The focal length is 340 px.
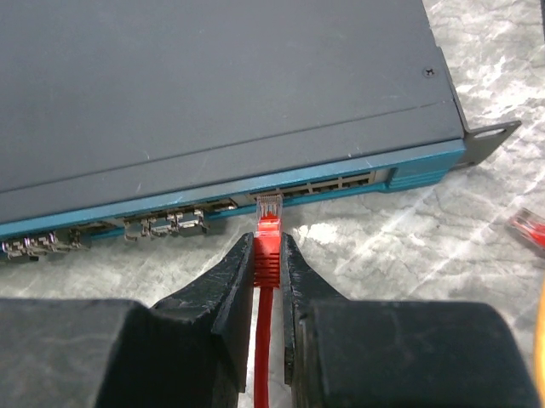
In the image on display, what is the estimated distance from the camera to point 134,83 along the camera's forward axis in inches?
6.32

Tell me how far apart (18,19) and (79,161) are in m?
0.108

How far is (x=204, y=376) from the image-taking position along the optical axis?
0.061 metres

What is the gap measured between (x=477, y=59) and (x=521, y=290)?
120 mm

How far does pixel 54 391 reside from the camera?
0.029m

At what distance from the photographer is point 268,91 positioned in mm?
145

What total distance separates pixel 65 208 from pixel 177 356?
13.0 cm

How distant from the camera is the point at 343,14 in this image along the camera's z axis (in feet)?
0.490

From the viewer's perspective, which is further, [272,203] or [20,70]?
[20,70]

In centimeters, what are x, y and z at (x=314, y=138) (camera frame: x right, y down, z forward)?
(1.4, -2.6, 13.5)

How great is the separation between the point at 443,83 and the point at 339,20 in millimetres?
54

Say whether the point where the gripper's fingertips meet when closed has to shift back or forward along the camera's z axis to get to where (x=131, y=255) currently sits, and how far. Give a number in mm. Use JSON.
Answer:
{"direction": "forward", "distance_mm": 35}

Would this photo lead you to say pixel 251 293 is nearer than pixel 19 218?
Yes

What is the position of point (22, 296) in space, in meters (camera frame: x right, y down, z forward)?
(-0.147, 0.054, 0.191)

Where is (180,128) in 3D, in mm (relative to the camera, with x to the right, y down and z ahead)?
(-44, -33, 148)

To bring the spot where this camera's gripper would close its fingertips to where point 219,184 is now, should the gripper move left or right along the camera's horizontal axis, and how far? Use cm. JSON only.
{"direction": "left", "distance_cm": 1.9}

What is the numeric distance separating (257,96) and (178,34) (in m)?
0.057

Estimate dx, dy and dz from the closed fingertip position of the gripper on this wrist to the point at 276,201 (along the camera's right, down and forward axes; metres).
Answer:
(0.004, -0.019, 0.000)

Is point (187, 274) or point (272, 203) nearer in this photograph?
point (272, 203)

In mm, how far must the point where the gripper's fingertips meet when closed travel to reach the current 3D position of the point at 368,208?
55

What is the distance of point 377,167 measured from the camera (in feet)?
0.423

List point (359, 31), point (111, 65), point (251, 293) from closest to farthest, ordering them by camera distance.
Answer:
point (251, 293)
point (359, 31)
point (111, 65)

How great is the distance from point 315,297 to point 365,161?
0.218 feet

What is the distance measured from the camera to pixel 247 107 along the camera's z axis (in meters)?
0.145

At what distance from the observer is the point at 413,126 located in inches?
5.07

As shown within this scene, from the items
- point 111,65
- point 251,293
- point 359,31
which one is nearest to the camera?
point 251,293

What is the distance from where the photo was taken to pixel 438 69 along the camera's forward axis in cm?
13.3
